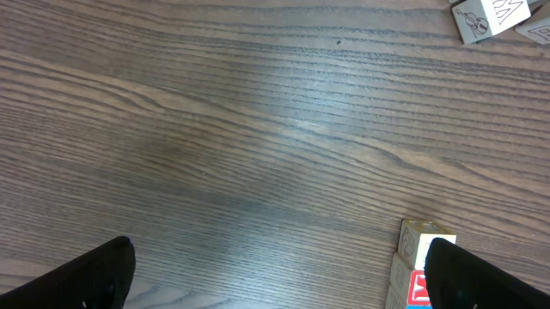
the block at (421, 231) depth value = 217 mm
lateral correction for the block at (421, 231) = Right
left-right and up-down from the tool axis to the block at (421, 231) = 115 mm to the right, 77 mm down
